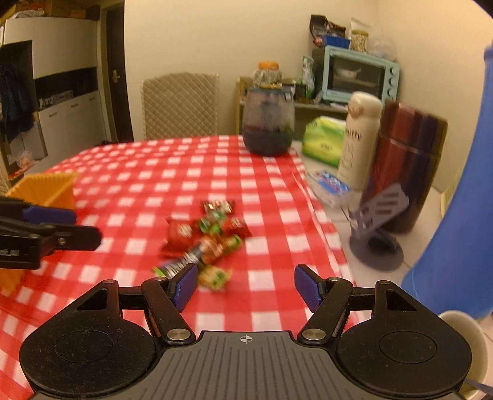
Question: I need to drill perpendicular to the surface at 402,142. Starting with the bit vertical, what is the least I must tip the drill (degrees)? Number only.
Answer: 84

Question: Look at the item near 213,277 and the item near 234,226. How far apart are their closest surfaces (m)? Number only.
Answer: 0.055

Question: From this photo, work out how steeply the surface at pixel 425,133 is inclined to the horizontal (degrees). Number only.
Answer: 85

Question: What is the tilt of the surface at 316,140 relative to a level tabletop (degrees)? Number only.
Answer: 65

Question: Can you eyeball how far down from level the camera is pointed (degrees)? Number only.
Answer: 33

